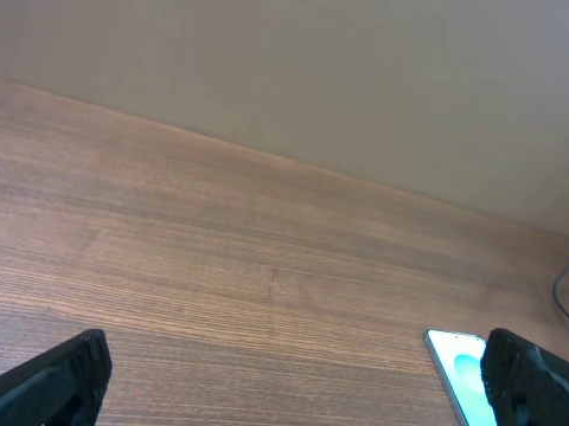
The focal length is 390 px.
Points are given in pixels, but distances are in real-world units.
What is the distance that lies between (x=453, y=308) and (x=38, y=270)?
1.319ft

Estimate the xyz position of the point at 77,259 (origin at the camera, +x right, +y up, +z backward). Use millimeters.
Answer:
(-167, -38, -316)

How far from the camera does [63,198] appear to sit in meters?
0.373

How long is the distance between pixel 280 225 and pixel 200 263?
122 millimetres

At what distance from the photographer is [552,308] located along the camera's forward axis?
0.494 m

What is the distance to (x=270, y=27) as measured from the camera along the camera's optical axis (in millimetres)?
522

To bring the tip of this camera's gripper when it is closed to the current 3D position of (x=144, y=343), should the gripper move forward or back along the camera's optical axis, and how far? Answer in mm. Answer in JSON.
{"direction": "forward", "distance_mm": 177}

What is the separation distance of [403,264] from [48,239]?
0.375 metres

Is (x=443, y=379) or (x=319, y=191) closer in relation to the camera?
(x=443, y=379)

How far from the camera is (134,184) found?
16.98 inches

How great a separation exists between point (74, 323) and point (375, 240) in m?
0.349

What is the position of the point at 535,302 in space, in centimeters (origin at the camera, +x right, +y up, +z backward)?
(33.2, -11.9, -49.1)

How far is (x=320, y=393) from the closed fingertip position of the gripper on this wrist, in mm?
214

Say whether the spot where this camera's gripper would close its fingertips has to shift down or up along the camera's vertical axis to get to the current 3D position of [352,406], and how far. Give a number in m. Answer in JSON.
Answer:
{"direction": "down", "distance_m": 0.110}

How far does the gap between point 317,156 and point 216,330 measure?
15.49 inches

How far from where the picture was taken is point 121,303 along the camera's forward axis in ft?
0.967

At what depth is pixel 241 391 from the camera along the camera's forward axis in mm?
265

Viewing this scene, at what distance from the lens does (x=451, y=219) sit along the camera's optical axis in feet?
2.077

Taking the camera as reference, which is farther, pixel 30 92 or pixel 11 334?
pixel 30 92

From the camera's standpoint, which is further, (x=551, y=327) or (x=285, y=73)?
(x=285, y=73)

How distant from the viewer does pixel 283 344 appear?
1.016ft

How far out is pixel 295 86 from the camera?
22.35 inches

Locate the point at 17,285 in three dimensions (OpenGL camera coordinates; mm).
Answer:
(-191, -52, -280)

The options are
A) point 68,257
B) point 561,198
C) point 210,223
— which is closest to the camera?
point 68,257

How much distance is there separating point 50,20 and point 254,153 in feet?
1.033

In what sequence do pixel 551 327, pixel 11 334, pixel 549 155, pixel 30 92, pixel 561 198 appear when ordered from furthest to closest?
pixel 561 198 > pixel 549 155 > pixel 30 92 > pixel 551 327 > pixel 11 334

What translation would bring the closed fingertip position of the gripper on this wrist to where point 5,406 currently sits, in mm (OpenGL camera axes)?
(-48, 2, 31)
